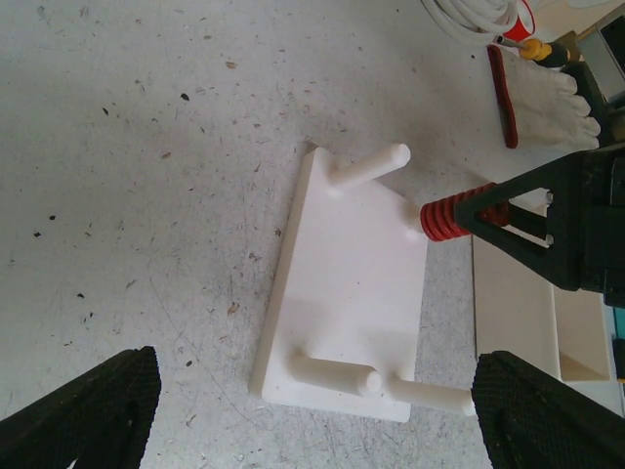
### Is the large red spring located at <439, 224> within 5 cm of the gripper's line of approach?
no

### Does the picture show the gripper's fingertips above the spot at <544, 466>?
yes

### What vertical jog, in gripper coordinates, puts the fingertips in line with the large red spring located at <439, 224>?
down: 2.8 cm

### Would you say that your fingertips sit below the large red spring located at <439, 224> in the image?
yes

